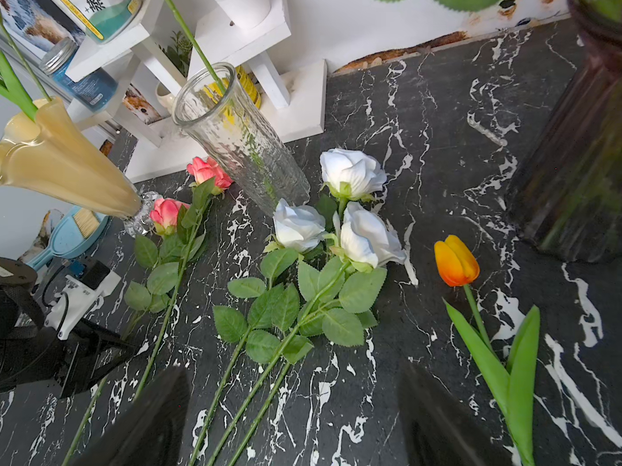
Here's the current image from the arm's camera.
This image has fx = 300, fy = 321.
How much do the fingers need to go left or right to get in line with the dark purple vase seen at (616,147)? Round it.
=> 7 inches right.
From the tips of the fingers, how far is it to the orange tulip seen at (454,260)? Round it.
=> 9 inches.
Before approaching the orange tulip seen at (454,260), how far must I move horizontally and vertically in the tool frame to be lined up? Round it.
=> 6 inches right, then 3 inches down.
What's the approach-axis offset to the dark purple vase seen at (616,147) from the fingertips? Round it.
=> 4 inches.
